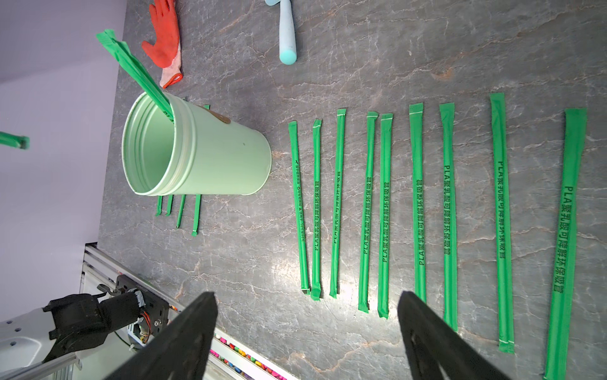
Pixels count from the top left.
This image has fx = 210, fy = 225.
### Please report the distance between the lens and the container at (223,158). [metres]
Around 0.257 m.

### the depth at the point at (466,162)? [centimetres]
Around 22.9 cm.

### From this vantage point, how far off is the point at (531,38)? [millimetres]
Around 210 mm.

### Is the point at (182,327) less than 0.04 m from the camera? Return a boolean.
False

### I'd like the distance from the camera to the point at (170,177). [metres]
Around 0.211 m.

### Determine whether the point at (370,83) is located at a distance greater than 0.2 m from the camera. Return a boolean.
True

